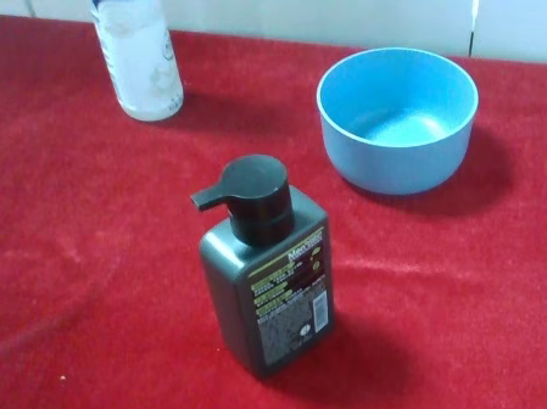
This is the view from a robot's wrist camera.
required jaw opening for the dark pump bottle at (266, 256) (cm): 7
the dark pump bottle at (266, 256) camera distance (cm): 36
